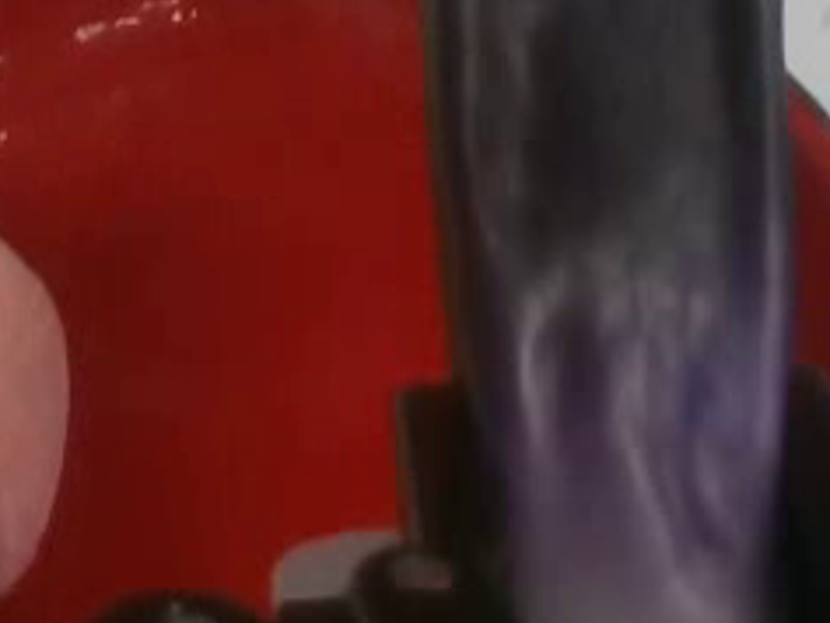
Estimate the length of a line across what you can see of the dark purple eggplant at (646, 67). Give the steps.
Actual span ≈ 3.0 cm
Opposite edges: (430, 70), (784, 66)
Span in pixels = √((784 − 430)² + (70 − 66)²) = 354 px
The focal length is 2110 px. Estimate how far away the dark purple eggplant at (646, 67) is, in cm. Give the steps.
Distance from the camera = focal length × actual span / span in pixels = 2110 × 3.0 / 354 = 17.9 cm
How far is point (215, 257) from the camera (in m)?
0.411
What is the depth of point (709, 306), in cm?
17.5
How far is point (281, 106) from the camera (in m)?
0.425
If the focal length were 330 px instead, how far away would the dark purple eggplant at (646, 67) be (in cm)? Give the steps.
Distance from the camera = focal length × actual span / span in pixels = 330 × 3.0 / 354 = 2.8 cm
